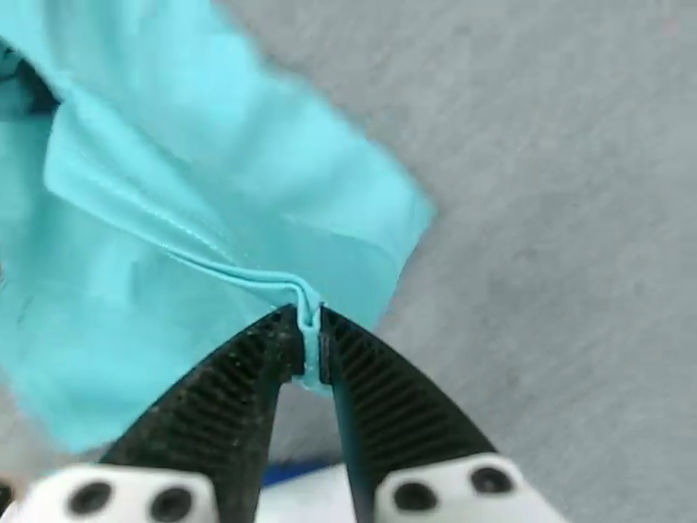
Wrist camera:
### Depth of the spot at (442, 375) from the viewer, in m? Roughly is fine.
approximately 0.32 m

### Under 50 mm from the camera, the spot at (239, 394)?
no

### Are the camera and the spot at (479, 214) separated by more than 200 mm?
yes

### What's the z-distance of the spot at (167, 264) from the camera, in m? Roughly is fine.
approximately 0.26 m

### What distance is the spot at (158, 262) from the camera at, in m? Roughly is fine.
approximately 0.26 m

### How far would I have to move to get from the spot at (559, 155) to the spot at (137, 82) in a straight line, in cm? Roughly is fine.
approximately 26 cm

